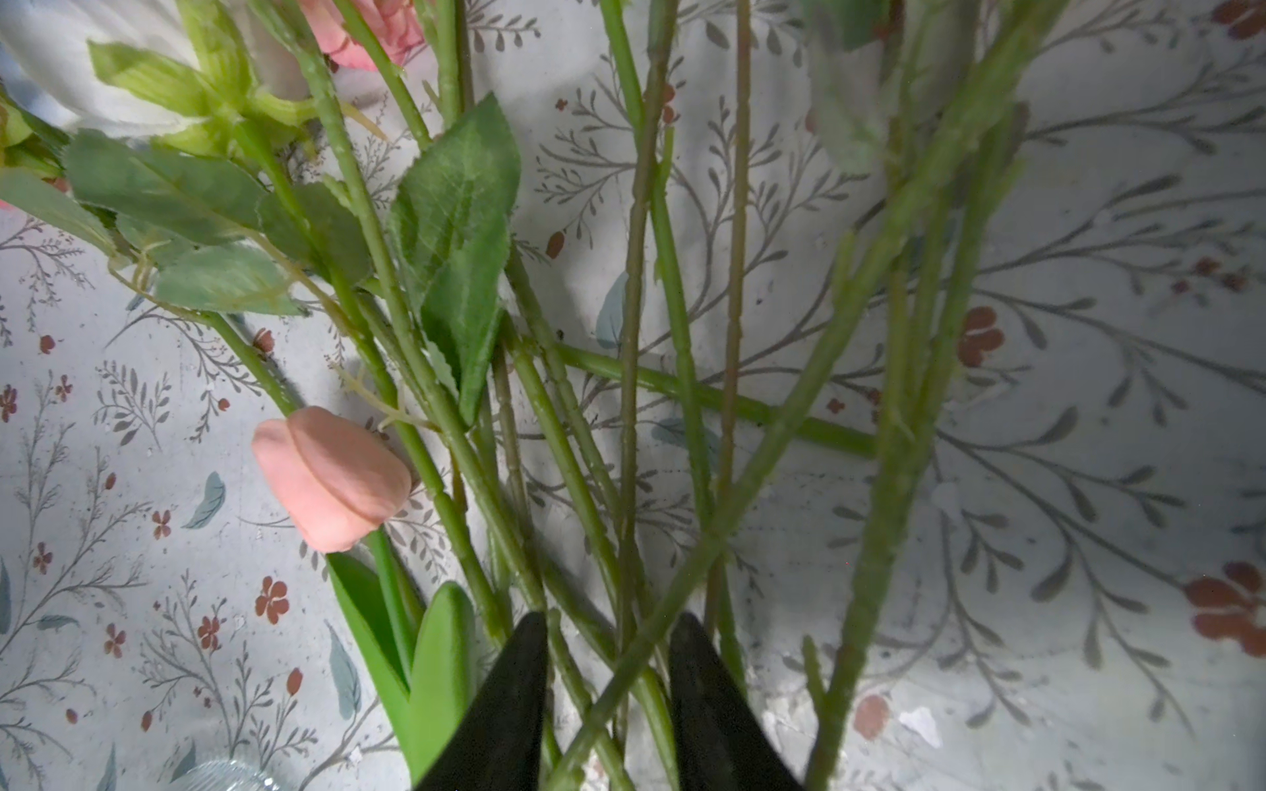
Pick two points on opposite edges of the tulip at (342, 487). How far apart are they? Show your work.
True span ~ 4.1 cm
Edge pixels: (288, 417), (374, 528)
Span in pixels = sqrt((374 - 288)**2 + (528 - 417)**2) = 140 px
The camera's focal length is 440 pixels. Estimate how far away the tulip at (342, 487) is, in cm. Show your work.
Distance = focal length * true span / span in pixels = 440 * 4.1 / 140 = 12.9 cm
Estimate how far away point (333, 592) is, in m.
0.16
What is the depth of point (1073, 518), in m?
0.10
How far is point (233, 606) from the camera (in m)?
0.17
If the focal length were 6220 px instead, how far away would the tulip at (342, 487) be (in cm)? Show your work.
Distance = focal length * true span / span in pixels = 6220 * 4.1 / 140 = 182.2 cm
